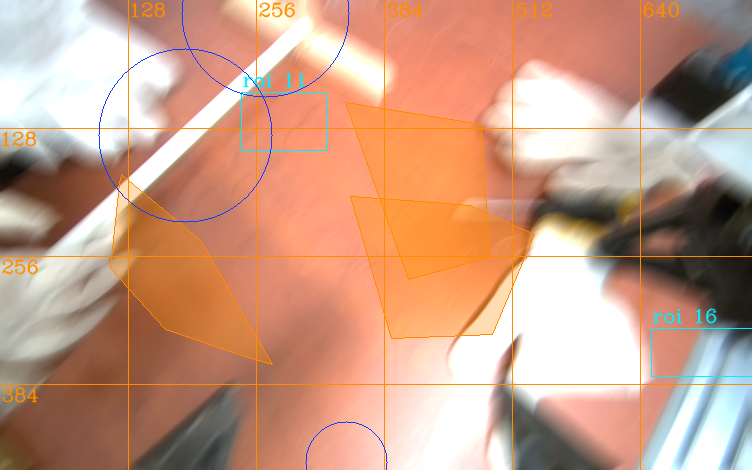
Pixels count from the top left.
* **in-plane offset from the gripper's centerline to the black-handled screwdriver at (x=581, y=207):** right: 19 centimetres, up: 1 centimetre
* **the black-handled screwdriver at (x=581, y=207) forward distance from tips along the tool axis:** 17 centimetres
